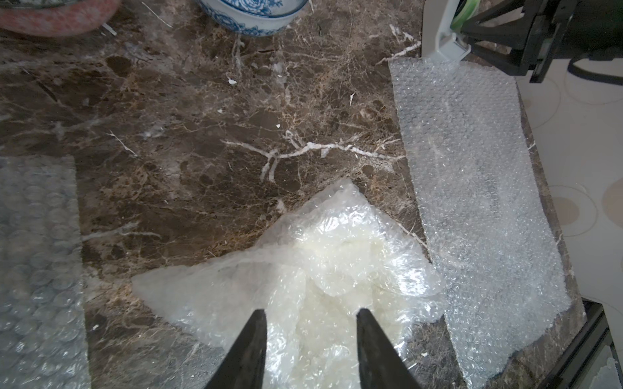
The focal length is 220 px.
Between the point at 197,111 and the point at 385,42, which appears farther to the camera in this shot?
the point at 385,42

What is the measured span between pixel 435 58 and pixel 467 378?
393 mm

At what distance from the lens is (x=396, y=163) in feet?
0.934

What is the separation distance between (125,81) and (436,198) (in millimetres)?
351

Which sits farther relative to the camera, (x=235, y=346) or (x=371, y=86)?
(x=371, y=86)

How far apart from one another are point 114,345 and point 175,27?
24.4 centimetres

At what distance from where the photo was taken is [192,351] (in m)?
0.172

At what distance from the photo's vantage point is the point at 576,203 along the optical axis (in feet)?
1.480

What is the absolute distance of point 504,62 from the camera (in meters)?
0.288

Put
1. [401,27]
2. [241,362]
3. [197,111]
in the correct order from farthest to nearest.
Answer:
1. [401,27]
2. [197,111]
3. [241,362]

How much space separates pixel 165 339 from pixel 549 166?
69.9 cm

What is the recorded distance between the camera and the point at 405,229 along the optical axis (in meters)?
0.276

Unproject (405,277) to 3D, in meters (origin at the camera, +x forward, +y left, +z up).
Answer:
(0.174, -0.073, -0.061)

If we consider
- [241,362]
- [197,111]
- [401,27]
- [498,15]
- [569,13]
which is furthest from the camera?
[401,27]

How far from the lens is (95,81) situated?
17.2 centimetres

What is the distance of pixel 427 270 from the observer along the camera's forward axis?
17.9 cm

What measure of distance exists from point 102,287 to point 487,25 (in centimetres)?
48.0

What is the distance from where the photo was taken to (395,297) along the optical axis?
17.5 centimetres

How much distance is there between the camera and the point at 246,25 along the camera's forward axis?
181 mm

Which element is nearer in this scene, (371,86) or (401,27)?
(371,86)

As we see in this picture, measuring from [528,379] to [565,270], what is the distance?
0.206 meters

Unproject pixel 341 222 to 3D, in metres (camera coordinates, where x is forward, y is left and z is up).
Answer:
(0.148, -0.020, -0.018)

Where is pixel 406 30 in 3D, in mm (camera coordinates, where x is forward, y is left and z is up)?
(330, -140, 225)
